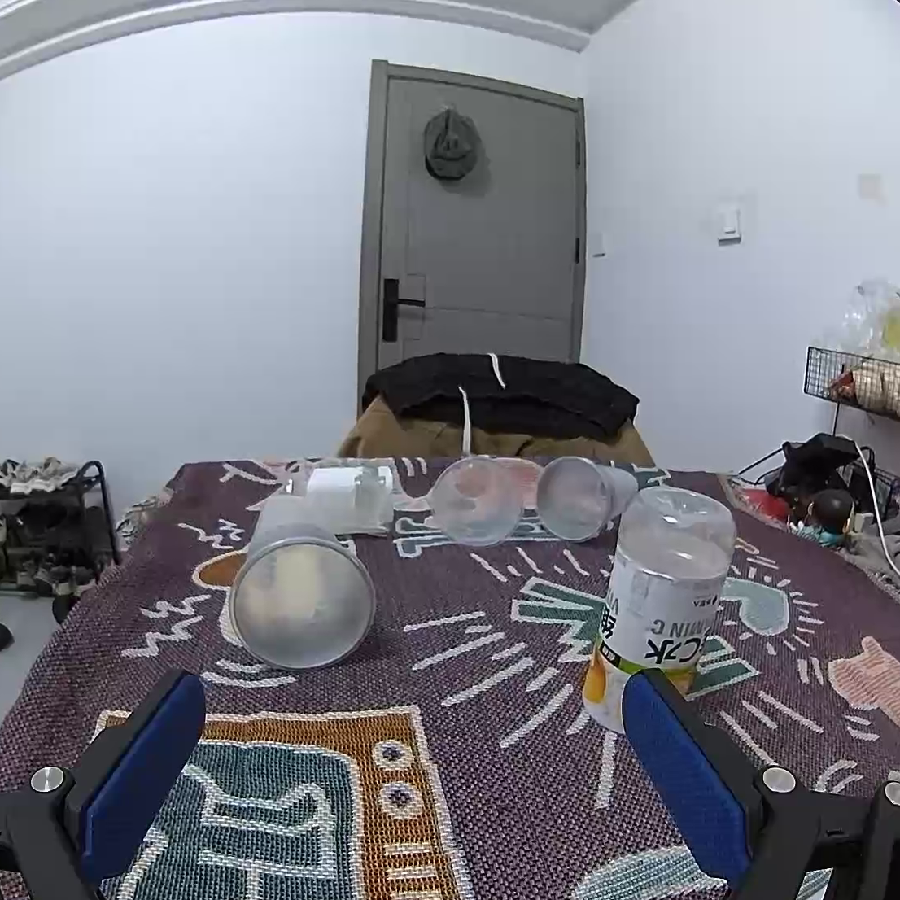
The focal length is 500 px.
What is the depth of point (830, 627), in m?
0.33
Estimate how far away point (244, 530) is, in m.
0.49
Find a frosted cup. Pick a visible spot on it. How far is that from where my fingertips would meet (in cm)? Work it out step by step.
Where the fingertips would meet: pixel (409, 654), depth ~ 13.1 cm
Frosted cup: pixel (299, 596), depth ~ 29.2 cm
Forward = object depth - fingertip depth = 29.2 - 13.1 = 16.1 cm
Right of the fingertips ~ -6.6 cm
Down from the fingertips ~ 0.9 cm
Straight-line distance = sqrt(forward**2 + right**2 + down**2) = sqrt(16.1**2 + (-6.6)**2 + 0.9**2) = 17.4 cm
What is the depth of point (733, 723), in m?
0.25
